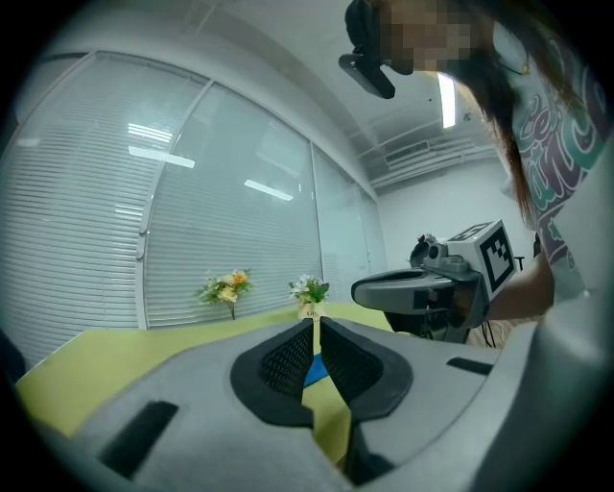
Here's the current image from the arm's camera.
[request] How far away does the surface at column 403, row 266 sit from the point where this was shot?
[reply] 241.8 cm
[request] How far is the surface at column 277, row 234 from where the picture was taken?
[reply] 86.5 cm
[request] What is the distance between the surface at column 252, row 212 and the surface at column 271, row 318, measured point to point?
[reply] 55.3 cm
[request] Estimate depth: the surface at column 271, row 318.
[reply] 60.1 cm
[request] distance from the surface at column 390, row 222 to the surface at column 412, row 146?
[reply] 154.3 cm
